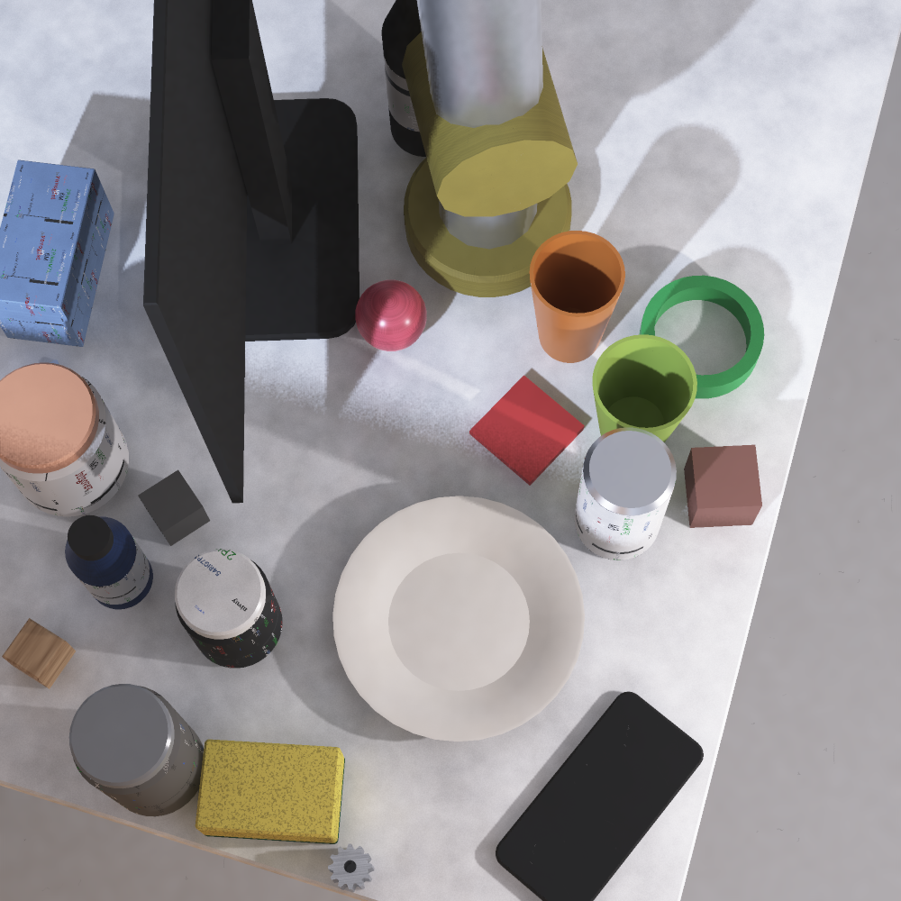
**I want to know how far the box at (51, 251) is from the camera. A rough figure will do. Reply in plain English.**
Depth: 129 centimetres.

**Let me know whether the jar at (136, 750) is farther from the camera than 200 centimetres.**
no

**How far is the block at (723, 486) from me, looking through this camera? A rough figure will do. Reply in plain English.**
That's 124 centimetres.

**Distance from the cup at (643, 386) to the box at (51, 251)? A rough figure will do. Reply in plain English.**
Best guess: 47 centimetres.

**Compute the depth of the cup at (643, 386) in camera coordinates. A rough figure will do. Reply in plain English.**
It's about 130 centimetres away.

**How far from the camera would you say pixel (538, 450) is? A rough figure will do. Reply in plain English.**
It's about 130 centimetres away.

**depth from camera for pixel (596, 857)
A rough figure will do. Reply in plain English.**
119 centimetres.

